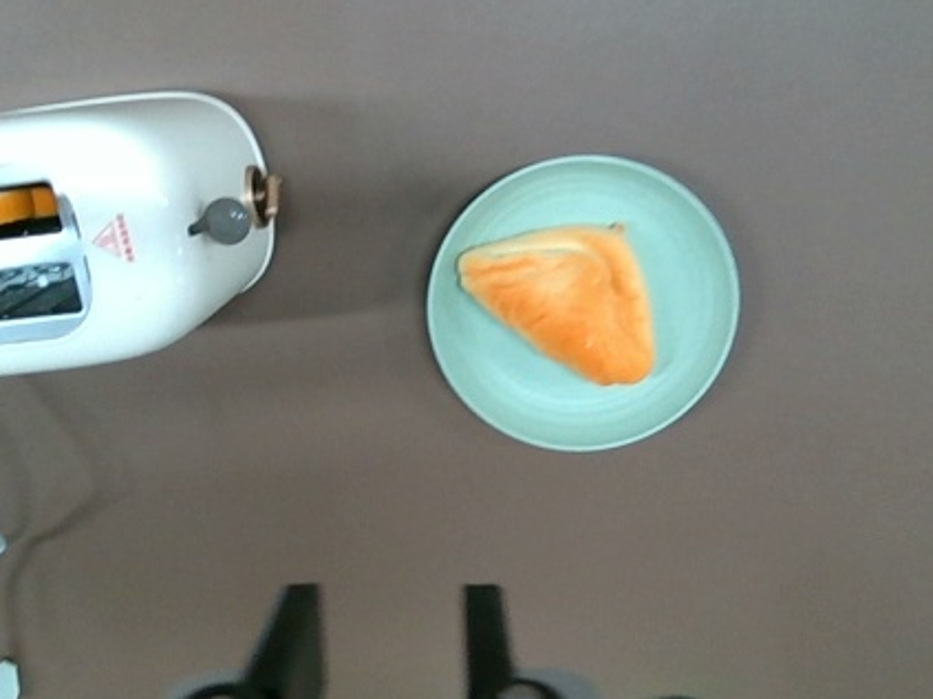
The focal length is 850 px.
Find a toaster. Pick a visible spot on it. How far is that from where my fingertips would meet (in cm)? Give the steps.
Where the fingertips would meet: at (397, 609), depth ≈ 15.5 cm
Toaster: at (155, 228), depth ≈ 41.6 cm
Forward = object depth - fingertip depth = 41.6 - 15.5 = 26.1 cm
Right of the fingertips ≈ -13.5 cm
Down from the fingertips ≈ -9.7 cm
Straight-line distance = sqrt(forward^2 + right^2 + down^2) = sqrt(26.1^2 + (-13.5)^2 + (-9.7)^2) = 30.9 cm
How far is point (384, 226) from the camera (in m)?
0.57
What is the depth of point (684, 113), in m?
0.54
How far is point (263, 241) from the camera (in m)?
0.55
